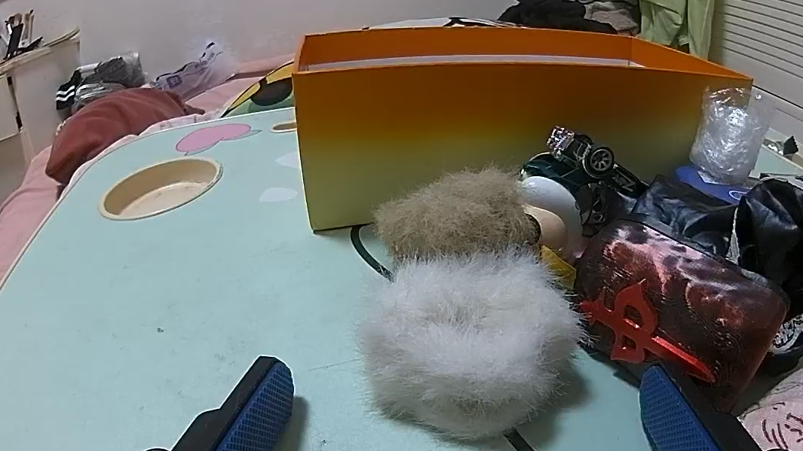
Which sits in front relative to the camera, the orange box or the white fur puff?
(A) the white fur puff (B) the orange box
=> (A) the white fur puff
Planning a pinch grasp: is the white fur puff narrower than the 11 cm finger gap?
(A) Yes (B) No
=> (A) Yes
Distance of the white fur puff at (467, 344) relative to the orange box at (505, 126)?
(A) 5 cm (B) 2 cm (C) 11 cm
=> (C) 11 cm
